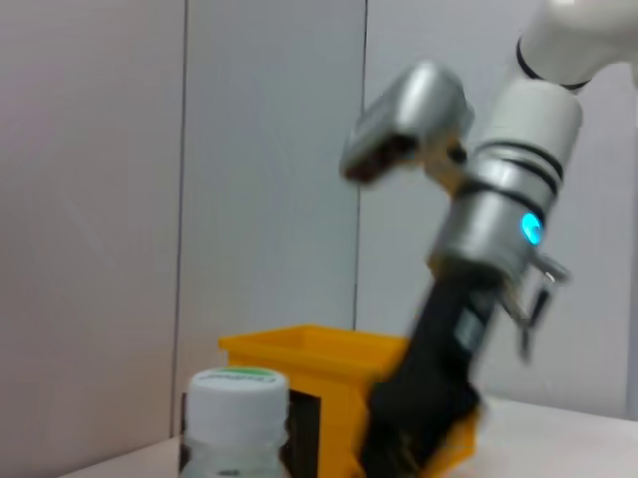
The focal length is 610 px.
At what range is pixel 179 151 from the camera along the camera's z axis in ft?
2.219

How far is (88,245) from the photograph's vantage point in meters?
0.583

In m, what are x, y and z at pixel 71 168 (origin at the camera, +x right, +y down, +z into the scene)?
(-0.223, -0.067, 0.566)

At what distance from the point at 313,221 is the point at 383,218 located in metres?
0.147

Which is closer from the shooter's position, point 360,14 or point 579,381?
point 579,381

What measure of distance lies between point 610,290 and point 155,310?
1.993ft

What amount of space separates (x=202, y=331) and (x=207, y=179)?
17.8 centimetres

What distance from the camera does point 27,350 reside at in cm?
53.7

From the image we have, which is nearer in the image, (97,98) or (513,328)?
(97,98)

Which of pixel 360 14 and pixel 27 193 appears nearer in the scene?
pixel 27 193

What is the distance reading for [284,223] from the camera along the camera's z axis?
0.837 metres

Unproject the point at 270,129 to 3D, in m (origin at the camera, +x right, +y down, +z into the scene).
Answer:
(-0.055, -0.149, 0.807)

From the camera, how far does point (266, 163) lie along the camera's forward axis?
0.803 meters

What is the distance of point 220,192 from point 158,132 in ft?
0.372

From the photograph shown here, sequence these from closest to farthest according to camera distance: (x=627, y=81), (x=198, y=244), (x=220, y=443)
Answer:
(x=220, y=443) → (x=198, y=244) → (x=627, y=81)

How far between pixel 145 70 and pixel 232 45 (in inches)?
5.83

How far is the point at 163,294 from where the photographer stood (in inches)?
26.05

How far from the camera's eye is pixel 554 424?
2.500 feet

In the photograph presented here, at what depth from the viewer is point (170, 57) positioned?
0.662 m

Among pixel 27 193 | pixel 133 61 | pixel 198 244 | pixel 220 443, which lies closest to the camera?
pixel 220 443

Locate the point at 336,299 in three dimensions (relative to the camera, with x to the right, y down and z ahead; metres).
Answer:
(0.038, 0.092, 0.959)

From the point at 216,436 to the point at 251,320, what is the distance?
609 millimetres

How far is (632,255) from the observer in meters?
0.828
